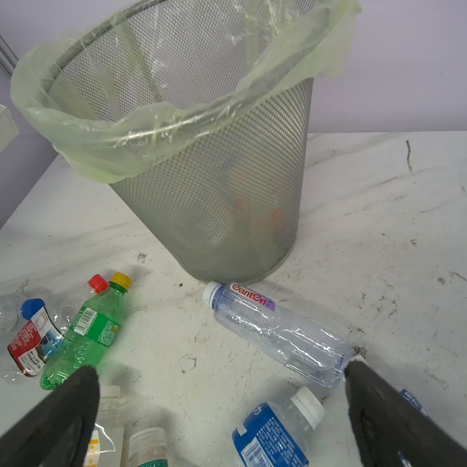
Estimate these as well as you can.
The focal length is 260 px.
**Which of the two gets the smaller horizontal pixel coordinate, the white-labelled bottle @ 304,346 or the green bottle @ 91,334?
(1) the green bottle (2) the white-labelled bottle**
1

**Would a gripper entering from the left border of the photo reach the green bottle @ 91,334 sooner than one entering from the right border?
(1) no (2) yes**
2

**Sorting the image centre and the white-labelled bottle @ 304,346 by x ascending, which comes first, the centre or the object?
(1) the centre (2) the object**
1

